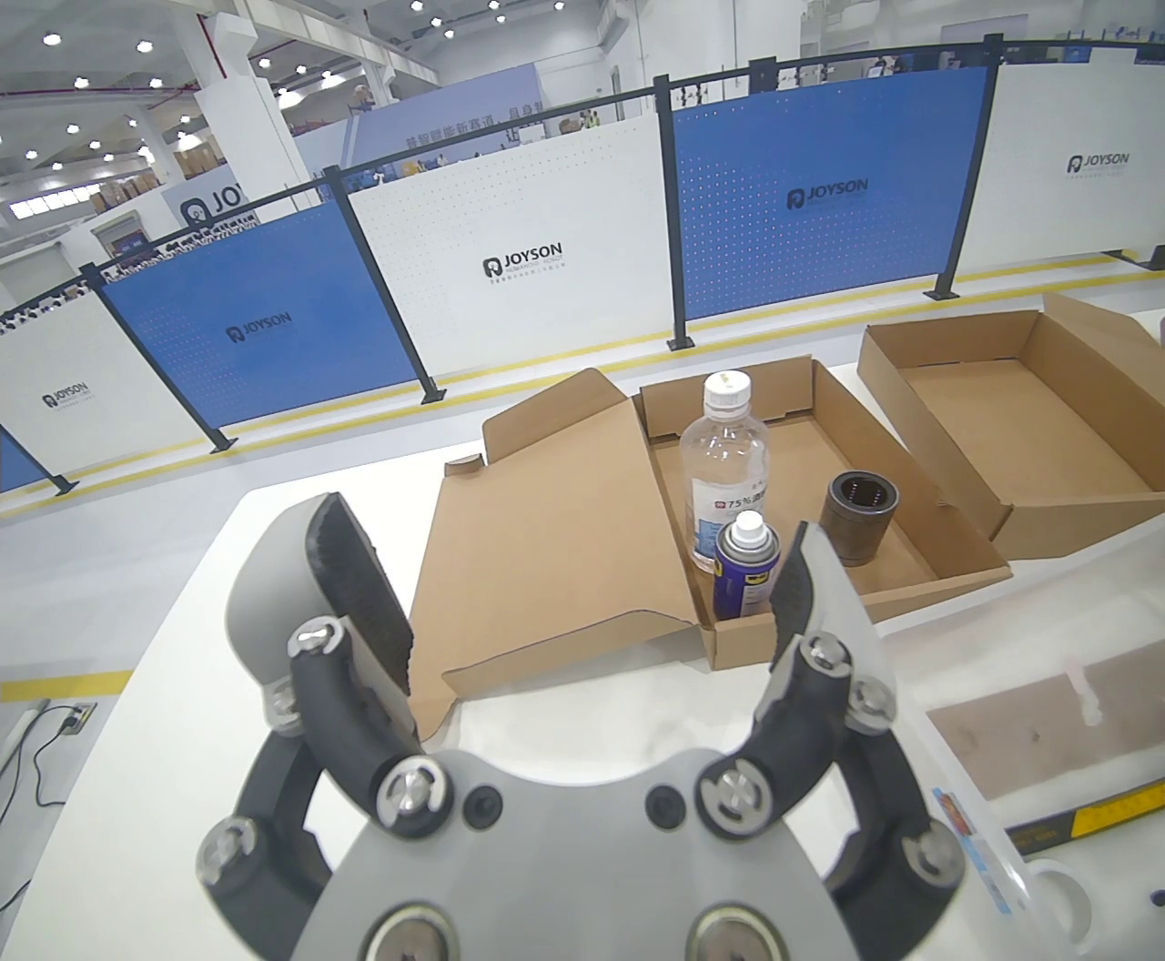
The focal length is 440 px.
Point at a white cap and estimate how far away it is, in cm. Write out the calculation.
Position in the image: (730, 389)
Edges: (704, 394), (750, 394)
Apparent size = 750 - 704 = 46 px
Real size ≈ 3.0 cm
Distance from the camera = focal length × real size / apparent size = 440 × 3.0 / 46 = 28.7 cm
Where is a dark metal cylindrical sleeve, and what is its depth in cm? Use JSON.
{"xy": [859, 499], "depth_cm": 35.9}
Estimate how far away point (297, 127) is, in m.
2.163
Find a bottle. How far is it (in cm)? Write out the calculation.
Position in the image: (725, 445)
Edges: (684, 473), (767, 468)
Apparent size = √((767 - 684)² + (473 - 468)²) = 83 px
Real size ≈ 5.9 cm
Distance from the camera = focal length × real size / apparent size = 440 × 5.9 / 83 = 31.3 cm
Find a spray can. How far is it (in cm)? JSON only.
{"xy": [746, 545], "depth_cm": 29.3}
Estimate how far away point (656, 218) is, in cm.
204.0
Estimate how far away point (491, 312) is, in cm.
230.5
